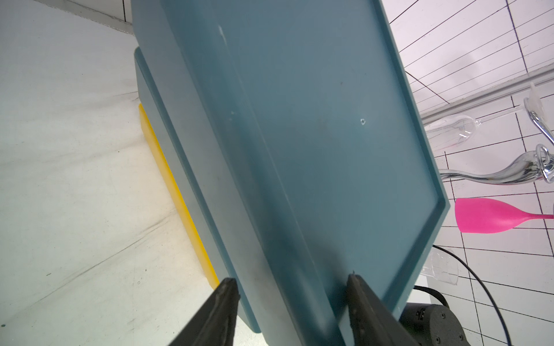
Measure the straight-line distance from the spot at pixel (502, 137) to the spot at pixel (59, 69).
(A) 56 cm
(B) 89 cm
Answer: (B) 89 cm
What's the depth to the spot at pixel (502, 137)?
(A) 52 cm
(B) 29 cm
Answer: (A) 52 cm
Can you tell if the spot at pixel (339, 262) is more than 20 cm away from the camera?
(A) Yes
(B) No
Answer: (B) No
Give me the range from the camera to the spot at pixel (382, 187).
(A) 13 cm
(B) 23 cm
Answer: (A) 13 cm
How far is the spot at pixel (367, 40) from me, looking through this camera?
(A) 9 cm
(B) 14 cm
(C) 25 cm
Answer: (B) 14 cm
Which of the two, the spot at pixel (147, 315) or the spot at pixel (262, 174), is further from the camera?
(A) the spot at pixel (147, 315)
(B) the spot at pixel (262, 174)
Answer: (A) the spot at pixel (147, 315)
